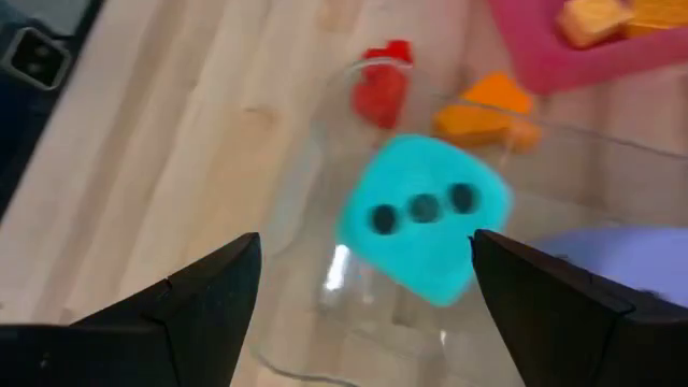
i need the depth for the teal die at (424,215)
188 mm
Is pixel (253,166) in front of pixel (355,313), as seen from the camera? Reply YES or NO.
NO
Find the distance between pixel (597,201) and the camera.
259 mm
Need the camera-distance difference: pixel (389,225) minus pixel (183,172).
-119 mm
